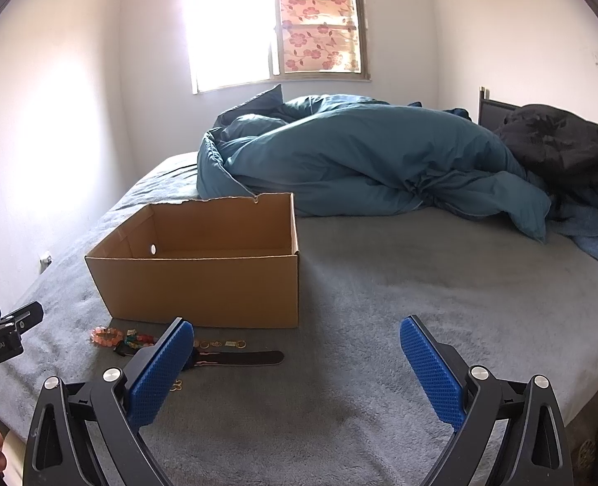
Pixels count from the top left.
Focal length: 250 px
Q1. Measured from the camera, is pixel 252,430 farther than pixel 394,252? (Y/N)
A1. N

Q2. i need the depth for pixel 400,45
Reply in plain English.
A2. About 59.1in from the camera.

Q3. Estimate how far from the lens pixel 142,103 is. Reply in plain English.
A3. I'd say 62.6in.

